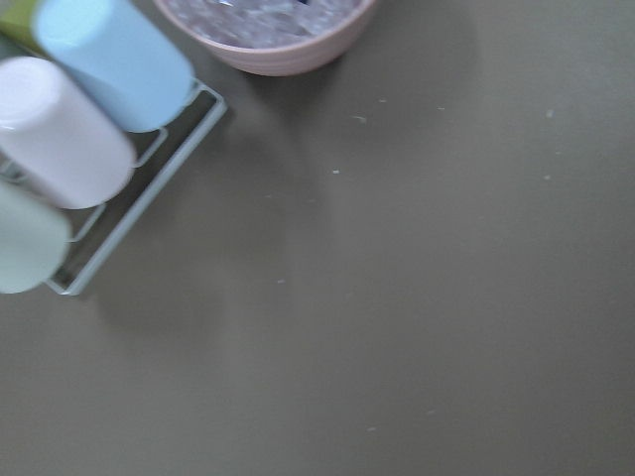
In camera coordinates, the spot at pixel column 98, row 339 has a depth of 16.0 in.
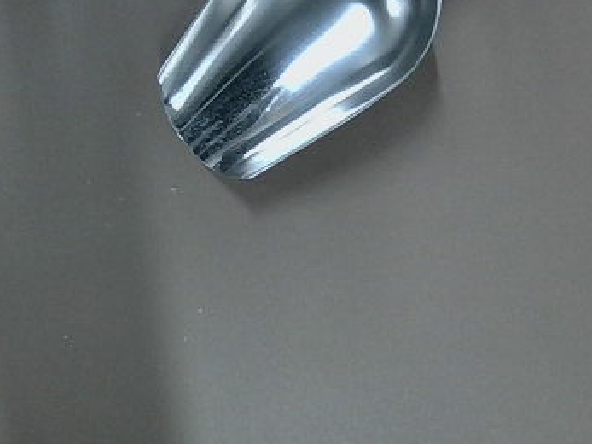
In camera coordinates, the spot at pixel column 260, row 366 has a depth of 15.7 in.
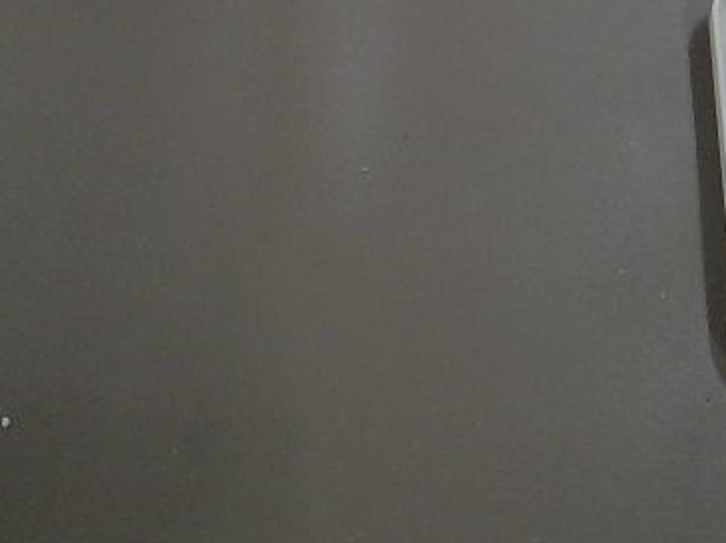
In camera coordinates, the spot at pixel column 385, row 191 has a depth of 14.3 in.
